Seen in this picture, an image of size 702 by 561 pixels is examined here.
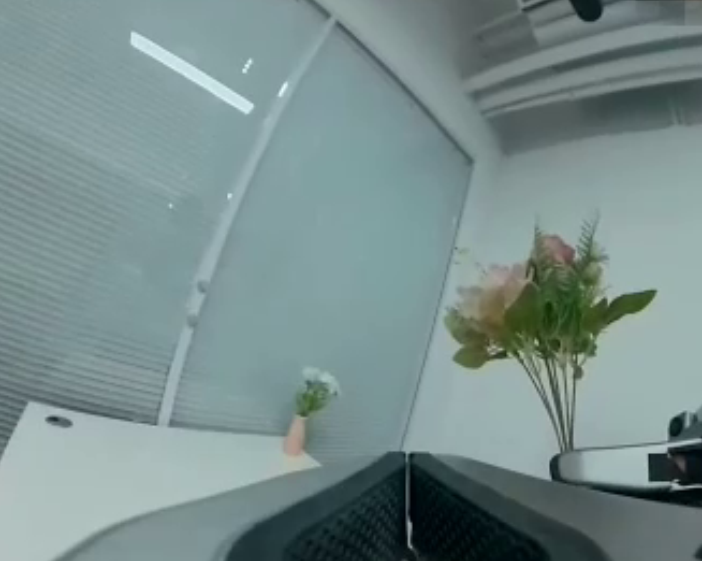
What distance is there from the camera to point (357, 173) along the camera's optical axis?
1272 millimetres

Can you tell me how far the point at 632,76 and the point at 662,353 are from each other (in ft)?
4.549

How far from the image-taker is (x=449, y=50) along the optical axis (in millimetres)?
1622

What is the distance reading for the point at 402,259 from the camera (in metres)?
1.424

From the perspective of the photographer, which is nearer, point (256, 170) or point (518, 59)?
point (256, 170)

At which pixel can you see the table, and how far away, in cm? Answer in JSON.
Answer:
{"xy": [125, 488], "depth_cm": 50.2}

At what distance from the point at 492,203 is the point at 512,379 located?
1.056m

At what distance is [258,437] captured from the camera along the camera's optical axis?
3.325 feet

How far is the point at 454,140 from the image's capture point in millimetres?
1631

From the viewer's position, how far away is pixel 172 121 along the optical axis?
2.900ft

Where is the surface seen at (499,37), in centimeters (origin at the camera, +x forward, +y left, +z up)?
(172.0, -91.3, 162.9)

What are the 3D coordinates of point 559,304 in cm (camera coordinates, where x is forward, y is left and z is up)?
(20.9, -15.3, -1.7)

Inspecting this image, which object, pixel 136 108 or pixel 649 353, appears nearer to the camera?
pixel 136 108

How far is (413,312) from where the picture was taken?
1462 millimetres

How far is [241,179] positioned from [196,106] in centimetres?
26.9

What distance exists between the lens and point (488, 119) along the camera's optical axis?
1842 millimetres

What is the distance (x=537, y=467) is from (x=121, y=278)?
63.48 inches

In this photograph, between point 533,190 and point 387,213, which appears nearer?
point 387,213
